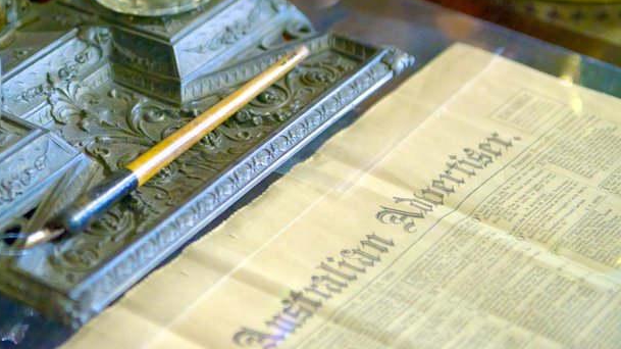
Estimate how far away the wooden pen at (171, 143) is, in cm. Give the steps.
Opposite edges: (25, 249), (310, 49)
True size parallel to the image plane ~ 14.7 cm
Apparent size = sqrt((310 - 25)**2 + (249 - 49)**2) = 348 px
Focal length ~ 2740 px
Distance from the camera = focal length * true size / apparent size = 2740 * 14.7 / 348 = 115.7 cm
